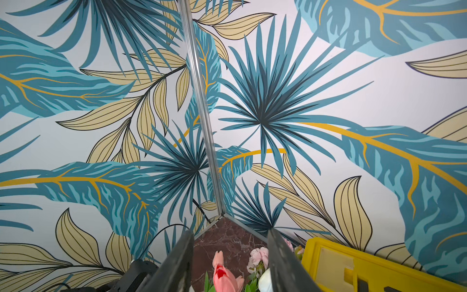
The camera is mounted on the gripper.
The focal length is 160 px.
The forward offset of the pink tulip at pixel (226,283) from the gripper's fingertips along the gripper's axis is 64 mm.
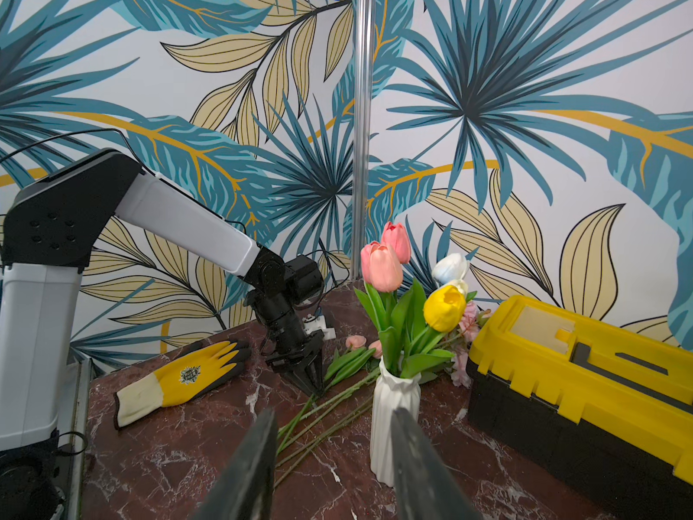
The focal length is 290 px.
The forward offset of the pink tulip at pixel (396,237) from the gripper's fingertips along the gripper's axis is 220 mm.
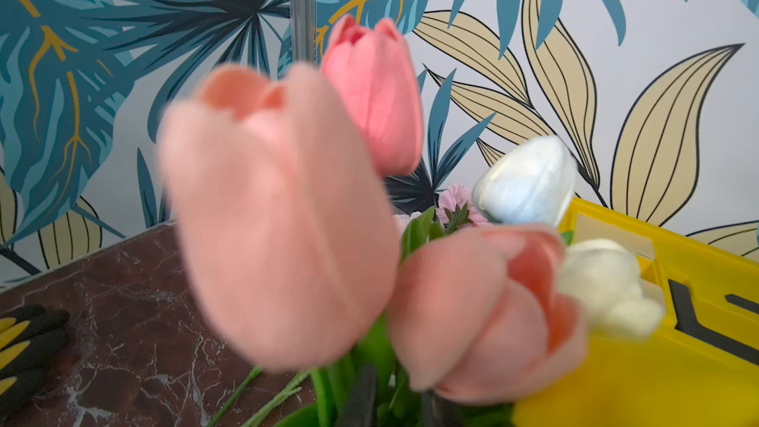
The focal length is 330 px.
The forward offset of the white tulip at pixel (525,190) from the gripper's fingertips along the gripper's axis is 49 mm.
